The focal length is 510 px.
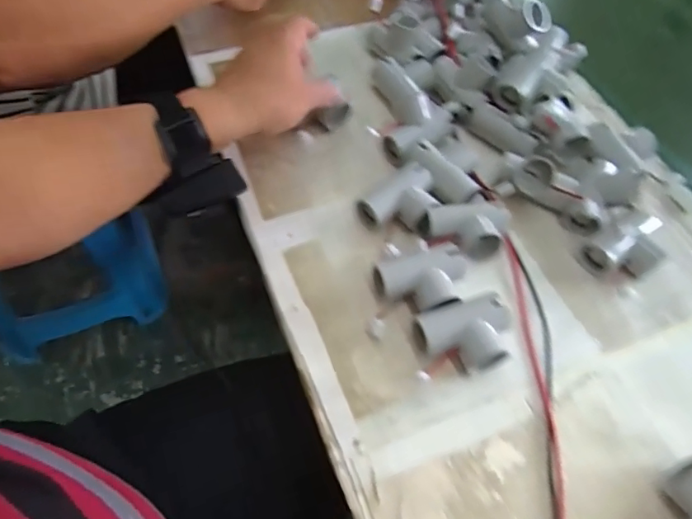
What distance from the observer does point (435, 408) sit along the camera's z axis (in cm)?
39.2

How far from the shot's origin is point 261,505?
18.75 inches

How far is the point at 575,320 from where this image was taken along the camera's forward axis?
0.449 m

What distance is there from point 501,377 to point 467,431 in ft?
0.170

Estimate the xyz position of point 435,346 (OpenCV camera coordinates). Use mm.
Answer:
(71, 69, 405)

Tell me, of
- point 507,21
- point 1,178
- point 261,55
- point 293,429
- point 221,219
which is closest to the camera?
point 1,178

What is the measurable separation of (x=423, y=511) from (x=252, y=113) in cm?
33.8

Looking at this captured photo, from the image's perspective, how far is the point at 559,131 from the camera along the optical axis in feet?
1.652

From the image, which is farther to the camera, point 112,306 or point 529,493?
point 112,306

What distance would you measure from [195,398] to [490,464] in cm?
29.8

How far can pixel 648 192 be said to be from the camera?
0.520 m

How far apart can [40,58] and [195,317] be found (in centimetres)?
91.6

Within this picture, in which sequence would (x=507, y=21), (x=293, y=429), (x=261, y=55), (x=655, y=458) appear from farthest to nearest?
(x=507, y=21)
(x=293, y=429)
(x=261, y=55)
(x=655, y=458)

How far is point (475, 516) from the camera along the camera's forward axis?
14.03 inches

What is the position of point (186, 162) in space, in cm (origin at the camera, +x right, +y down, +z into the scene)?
(-13.2, -8.0, 41.6)

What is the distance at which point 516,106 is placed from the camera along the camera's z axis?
0.540 metres

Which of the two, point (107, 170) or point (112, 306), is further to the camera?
point (112, 306)

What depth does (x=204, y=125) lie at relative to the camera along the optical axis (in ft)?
1.381

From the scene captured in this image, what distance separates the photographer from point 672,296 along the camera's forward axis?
46.6 cm

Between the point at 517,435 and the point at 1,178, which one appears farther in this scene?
the point at 517,435

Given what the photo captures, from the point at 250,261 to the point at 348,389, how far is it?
95.7 centimetres

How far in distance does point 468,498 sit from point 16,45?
50.0cm

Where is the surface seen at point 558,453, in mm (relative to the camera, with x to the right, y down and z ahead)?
(156, 142, 379)
